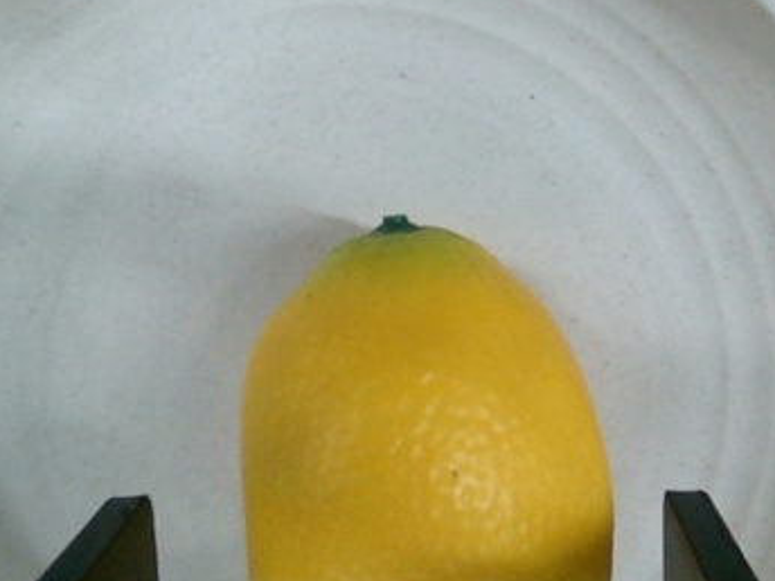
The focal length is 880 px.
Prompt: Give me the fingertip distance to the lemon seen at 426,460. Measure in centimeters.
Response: 4.1

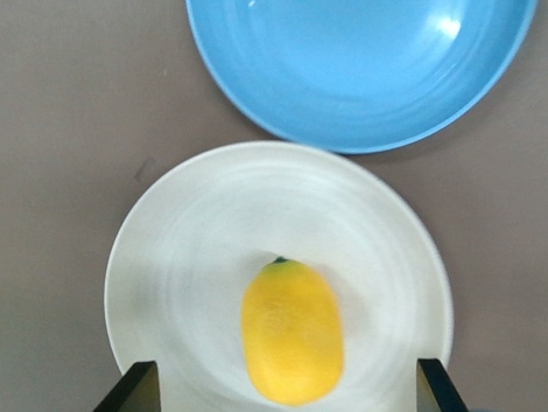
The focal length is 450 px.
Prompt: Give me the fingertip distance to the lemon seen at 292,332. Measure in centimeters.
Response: 8.9

